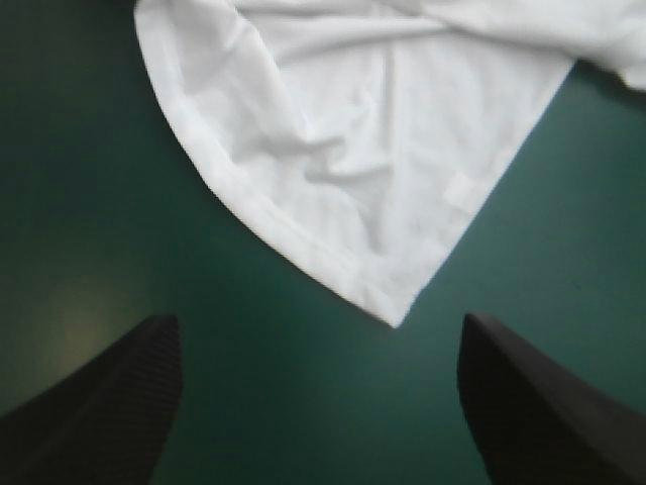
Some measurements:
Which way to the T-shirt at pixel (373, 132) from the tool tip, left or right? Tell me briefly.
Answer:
The T-shirt at pixel (373, 132)? right.
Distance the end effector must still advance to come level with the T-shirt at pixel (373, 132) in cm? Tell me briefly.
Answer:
Approx. 20.0 cm.
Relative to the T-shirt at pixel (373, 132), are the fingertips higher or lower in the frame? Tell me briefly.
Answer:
The fingertips are lower in the frame.
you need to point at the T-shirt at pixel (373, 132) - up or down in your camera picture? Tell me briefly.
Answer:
Move up in the image.
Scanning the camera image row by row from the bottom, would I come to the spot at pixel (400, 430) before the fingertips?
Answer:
Yes.
